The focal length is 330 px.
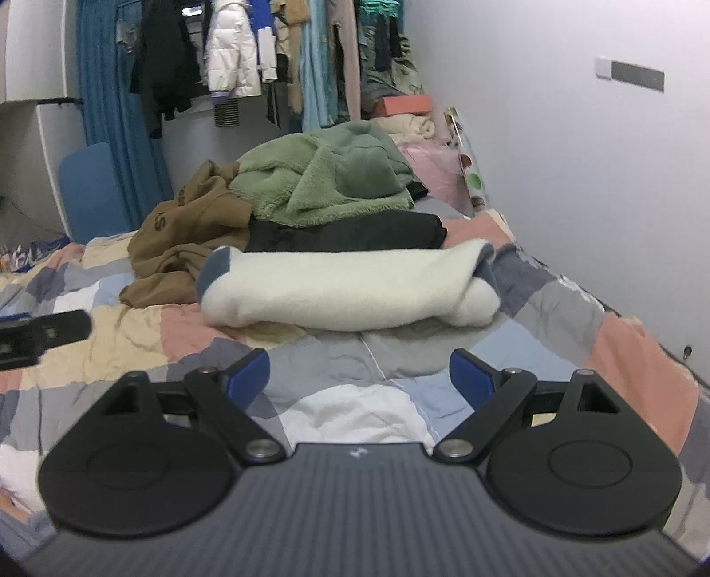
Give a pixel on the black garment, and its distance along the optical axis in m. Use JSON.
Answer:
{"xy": [346, 233], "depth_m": 0.736}

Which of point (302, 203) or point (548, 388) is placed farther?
point (302, 203)

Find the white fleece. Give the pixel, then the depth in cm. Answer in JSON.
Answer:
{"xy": [346, 289], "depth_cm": 53.5}

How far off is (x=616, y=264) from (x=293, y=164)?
1634 millimetres

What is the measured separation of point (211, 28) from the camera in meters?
1.441

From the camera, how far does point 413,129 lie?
211.6 cm

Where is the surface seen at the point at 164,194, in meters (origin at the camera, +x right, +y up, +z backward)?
(-1.596, 0.670, -2.291)

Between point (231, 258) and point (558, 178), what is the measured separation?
1.731 metres

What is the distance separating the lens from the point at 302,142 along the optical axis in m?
0.905

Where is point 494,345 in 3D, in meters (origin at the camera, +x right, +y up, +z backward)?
(0.221, -0.114, -0.497)

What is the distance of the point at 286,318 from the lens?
53.8 cm

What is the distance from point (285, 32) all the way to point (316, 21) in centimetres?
21.6

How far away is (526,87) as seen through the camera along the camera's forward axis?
147.1cm

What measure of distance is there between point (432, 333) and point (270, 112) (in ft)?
5.600

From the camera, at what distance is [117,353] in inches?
19.41

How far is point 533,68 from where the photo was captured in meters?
1.366

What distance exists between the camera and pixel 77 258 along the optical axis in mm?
849

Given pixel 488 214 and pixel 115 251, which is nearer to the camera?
pixel 488 214

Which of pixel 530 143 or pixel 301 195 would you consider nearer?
pixel 301 195

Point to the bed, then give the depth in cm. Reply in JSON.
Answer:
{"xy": [133, 329], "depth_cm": 55.1}
